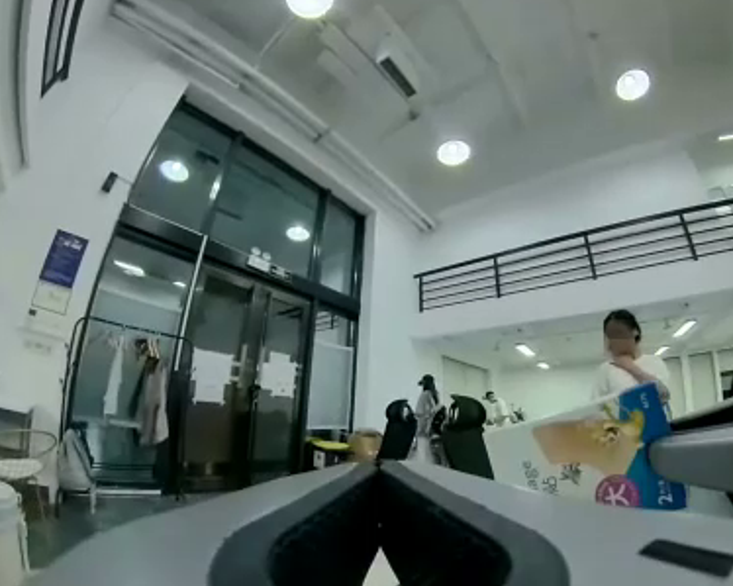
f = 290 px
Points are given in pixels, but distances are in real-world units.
Find the distance between the spot at pixel column 516, row 447 and the spot at pixel column 485, row 304.
4.46 meters
So how far away from us is the spot at pixel column 516, row 447 in this picture?
0.19 meters
Tell me the depth offset from the spot at pixel column 179, row 195 to the spot at pixel column 289, row 118.
0.70 meters
How far does the camera sit from the spot at pixel column 451, row 318?
4.60 meters
